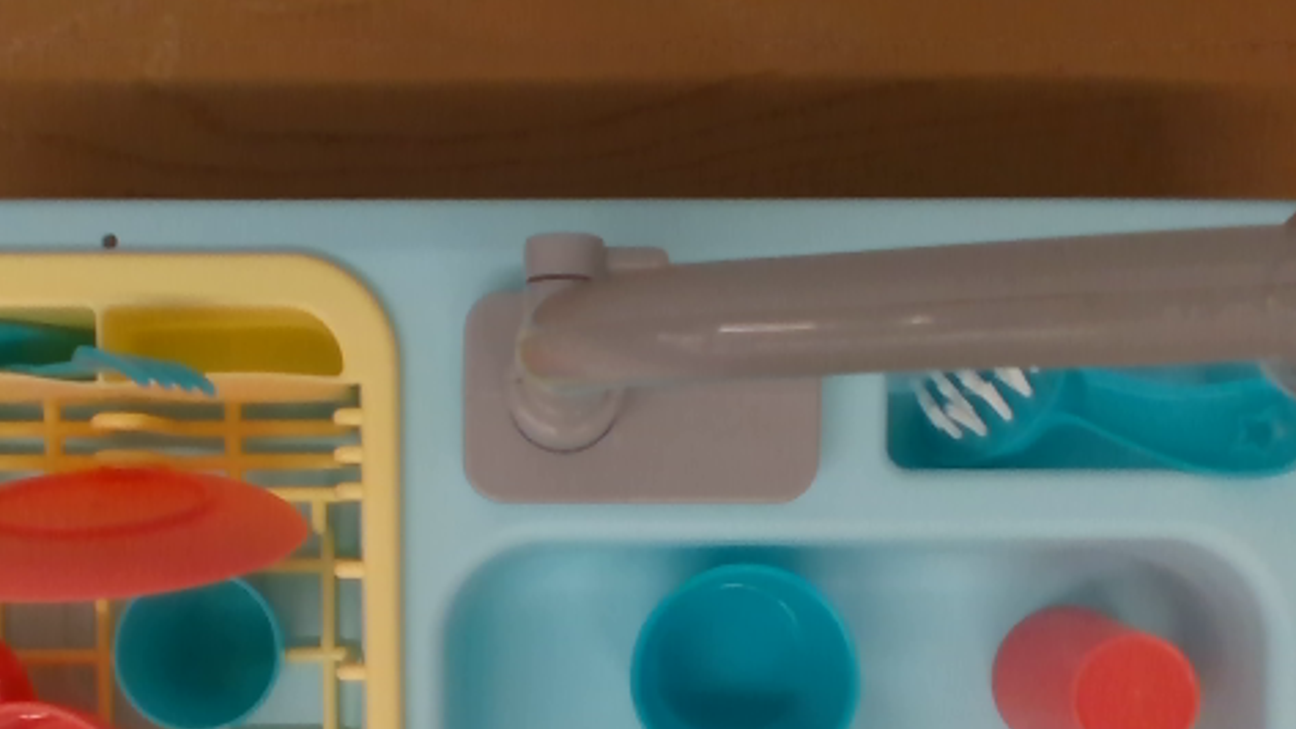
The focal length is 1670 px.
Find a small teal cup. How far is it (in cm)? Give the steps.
Location: (195, 656)
Opposite edges: (119, 677), (283, 644)
Size in the image = √((283 - 119)² + (677 - 644)²) = 167 px
Real size ≈ 4.1 cm
Depth = focal length × real size / size in the image = 1670 × 4.1 / 167 = 41.0 cm
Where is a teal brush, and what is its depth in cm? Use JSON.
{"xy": [1102, 417], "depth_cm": 40.9}
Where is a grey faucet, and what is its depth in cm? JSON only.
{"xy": [927, 305], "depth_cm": 22.8}
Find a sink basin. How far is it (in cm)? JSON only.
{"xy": [1228, 637], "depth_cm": 42.3}
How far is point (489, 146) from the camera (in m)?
0.507
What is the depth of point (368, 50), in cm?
50.7
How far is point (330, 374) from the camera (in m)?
0.416
